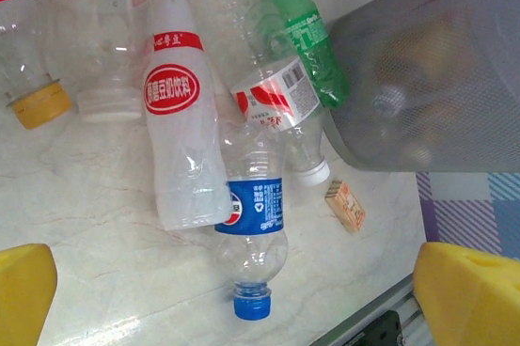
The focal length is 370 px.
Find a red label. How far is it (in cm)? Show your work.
Position in the image: (171, 85)
Edges: (172, 64), (172, 113)
Apparent size = 113 − 64 = 49 px
True size ≈ 3.5 cm
Distance from the camera = focal length × true size / apparent size = 370 × 3.5 / 49 = 26.4 cm
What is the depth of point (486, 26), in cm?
29.1
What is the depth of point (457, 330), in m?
0.08
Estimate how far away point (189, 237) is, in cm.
30.2
